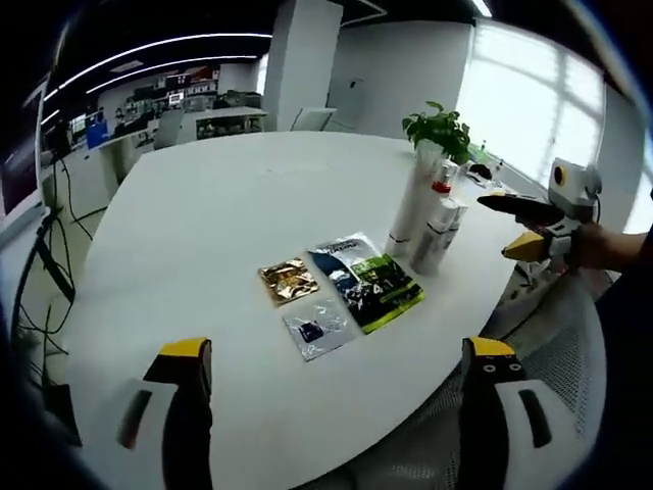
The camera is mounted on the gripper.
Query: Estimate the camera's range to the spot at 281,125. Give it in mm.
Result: around 2572 mm
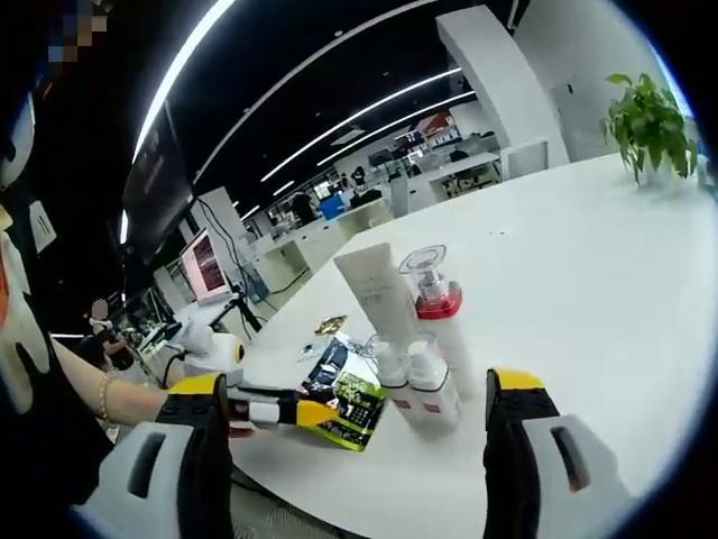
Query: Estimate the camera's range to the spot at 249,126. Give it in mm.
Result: around 3022 mm
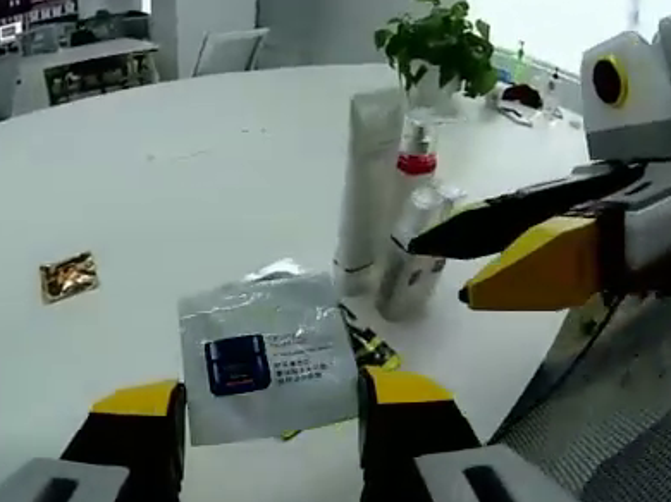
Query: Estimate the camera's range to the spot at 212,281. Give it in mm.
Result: around 345 mm
